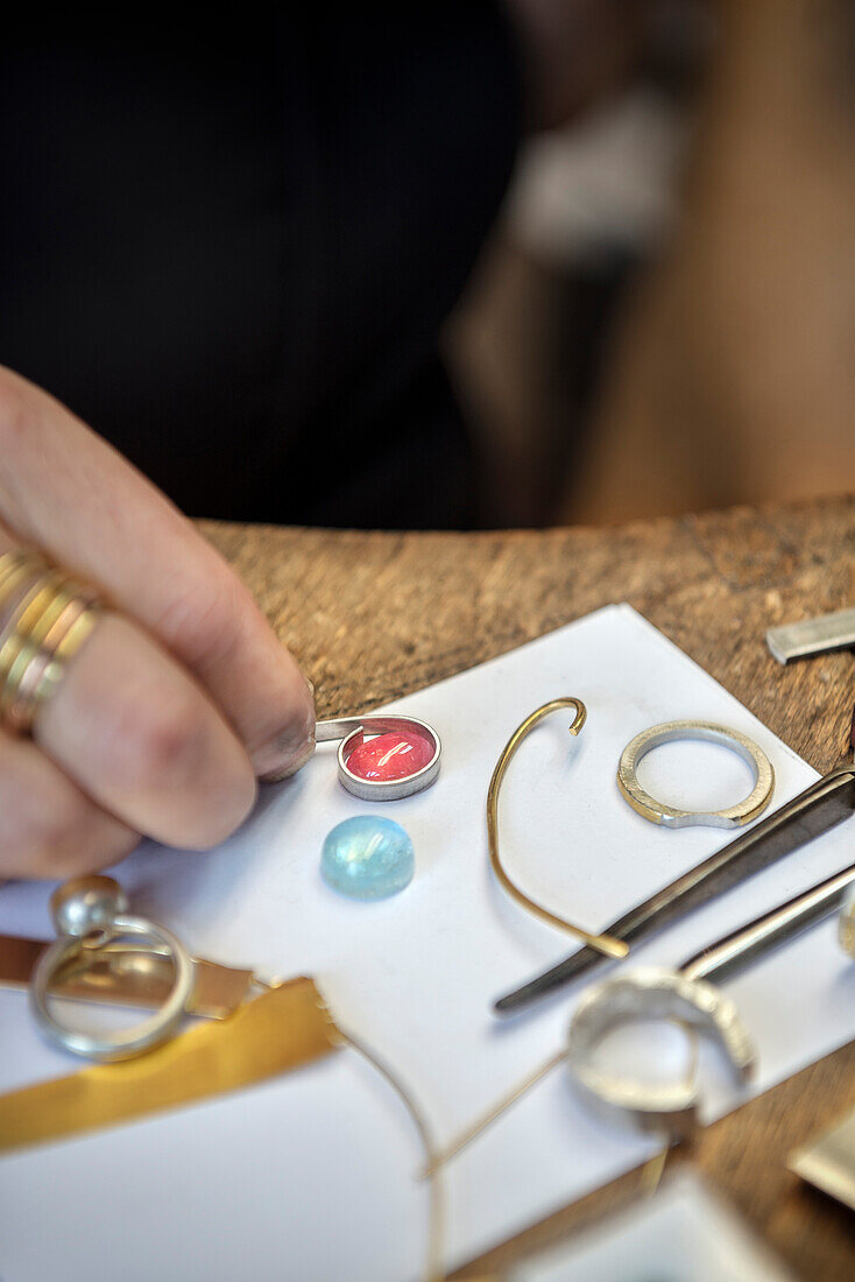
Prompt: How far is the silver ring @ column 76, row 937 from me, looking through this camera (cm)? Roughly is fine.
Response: 23

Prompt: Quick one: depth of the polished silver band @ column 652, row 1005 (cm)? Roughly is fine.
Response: 22

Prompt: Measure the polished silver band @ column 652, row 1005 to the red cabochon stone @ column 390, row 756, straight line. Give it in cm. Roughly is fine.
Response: 6

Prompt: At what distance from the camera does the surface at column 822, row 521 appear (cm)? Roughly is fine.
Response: 32

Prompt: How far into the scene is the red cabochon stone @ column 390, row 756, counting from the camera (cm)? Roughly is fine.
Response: 26

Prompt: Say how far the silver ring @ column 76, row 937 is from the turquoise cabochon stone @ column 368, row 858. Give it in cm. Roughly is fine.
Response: 4

